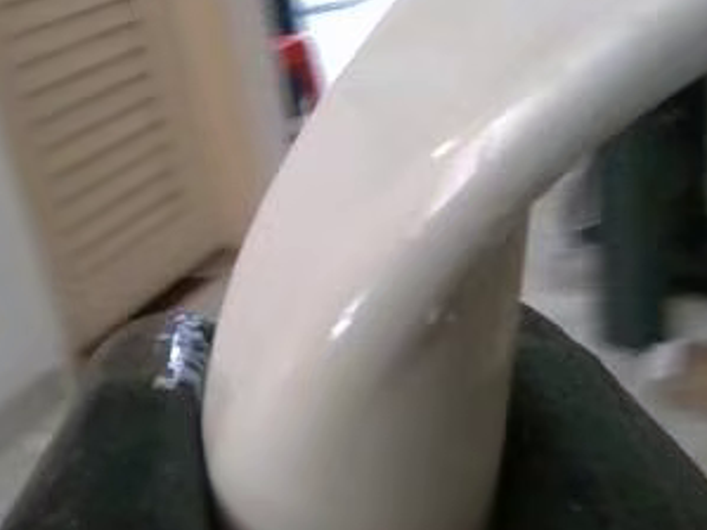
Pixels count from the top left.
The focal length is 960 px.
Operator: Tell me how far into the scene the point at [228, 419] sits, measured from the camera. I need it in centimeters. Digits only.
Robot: 6.1
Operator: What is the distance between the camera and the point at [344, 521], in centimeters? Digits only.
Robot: 6.0
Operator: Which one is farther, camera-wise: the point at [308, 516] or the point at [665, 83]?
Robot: point at [665, 83]
